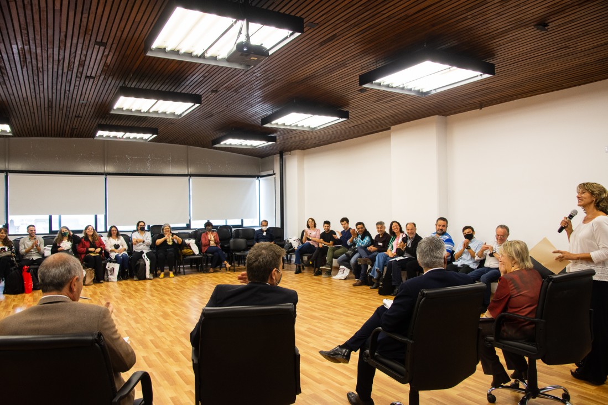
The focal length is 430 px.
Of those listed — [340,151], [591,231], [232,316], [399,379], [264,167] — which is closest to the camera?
[232,316]

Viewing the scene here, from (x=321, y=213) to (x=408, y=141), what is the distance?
3.63m

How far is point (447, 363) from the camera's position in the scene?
2332 mm

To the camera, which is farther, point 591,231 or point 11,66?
point 11,66

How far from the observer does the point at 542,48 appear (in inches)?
185

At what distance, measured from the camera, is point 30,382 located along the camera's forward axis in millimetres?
1581

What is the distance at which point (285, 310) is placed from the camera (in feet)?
6.36

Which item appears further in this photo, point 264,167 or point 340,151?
point 264,167

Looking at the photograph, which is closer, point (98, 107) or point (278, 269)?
point (278, 269)

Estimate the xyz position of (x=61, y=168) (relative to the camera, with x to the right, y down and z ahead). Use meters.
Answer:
(-6.19, -0.87, 11.03)

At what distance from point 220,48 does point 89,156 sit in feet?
27.2

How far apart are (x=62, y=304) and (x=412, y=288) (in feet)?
5.69

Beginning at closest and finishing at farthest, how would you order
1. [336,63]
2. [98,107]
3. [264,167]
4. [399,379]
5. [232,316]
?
[232,316]
[399,379]
[336,63]
[98,107]
[264,167]

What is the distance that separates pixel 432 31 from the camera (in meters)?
4.34

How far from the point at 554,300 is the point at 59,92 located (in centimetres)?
697

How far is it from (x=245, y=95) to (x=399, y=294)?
16.5 ft

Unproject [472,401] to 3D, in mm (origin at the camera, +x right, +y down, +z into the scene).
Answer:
(1193, 1410, 3061)

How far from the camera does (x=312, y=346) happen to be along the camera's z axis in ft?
14.4

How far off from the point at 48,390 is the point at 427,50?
4.35 meters

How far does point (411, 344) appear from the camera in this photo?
88.4 inches

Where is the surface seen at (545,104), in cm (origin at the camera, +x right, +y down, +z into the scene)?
(359, -145, 643)

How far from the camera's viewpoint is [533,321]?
2713mm

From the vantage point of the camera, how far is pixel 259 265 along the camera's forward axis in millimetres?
2295
